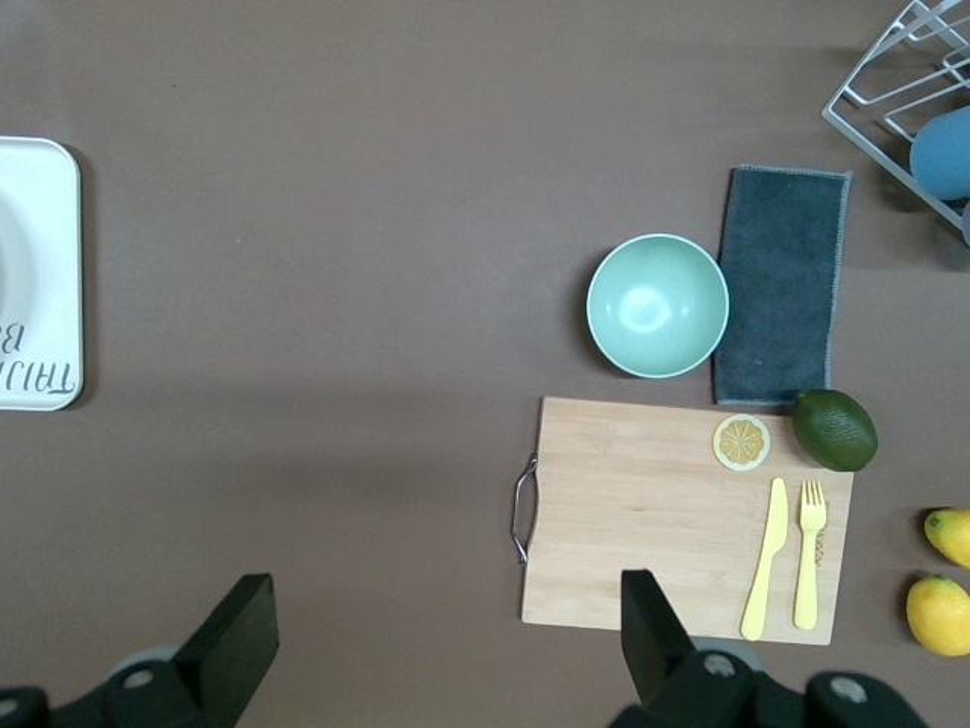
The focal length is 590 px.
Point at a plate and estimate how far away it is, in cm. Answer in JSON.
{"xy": [41, 342], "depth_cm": 57.9}
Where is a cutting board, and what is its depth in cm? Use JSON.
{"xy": [638, 493], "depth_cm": 59.2}
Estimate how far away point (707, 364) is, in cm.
59.5
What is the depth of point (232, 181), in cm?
57.3
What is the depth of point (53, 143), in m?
0.561
